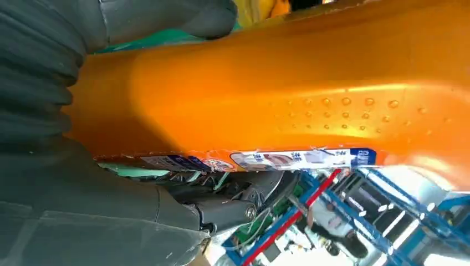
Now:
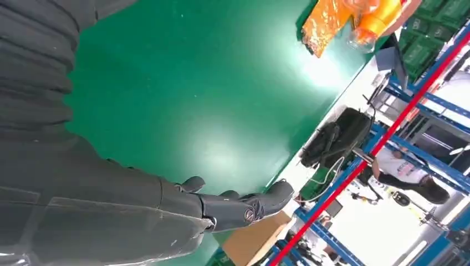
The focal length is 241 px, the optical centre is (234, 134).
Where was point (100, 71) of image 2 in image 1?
out of view
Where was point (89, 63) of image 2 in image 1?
out of view
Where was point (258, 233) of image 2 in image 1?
out of view
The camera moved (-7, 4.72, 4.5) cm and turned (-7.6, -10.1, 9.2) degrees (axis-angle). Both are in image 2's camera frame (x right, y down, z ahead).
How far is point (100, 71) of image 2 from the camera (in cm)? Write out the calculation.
In image 1: out of view, so can't triangulate
Depth ≈ 22.3 cm
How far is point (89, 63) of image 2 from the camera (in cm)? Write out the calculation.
In image 1: out of view, so can't triangulate
Depth ≈ 21.2 cm
